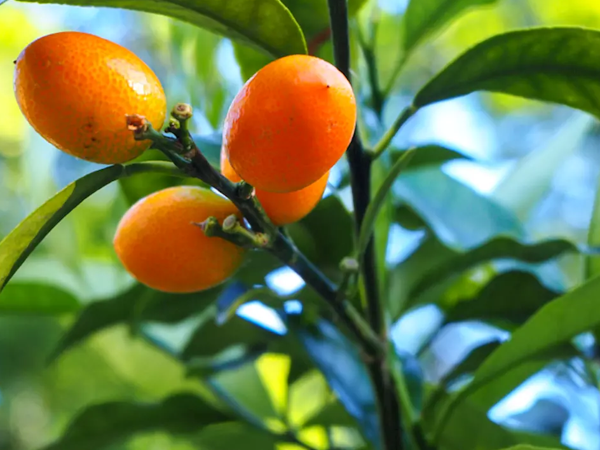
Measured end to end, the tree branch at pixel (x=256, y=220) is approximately 80 mm.
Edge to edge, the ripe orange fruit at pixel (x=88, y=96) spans 25 mm.
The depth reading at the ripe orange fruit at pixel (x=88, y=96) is 240 mm.
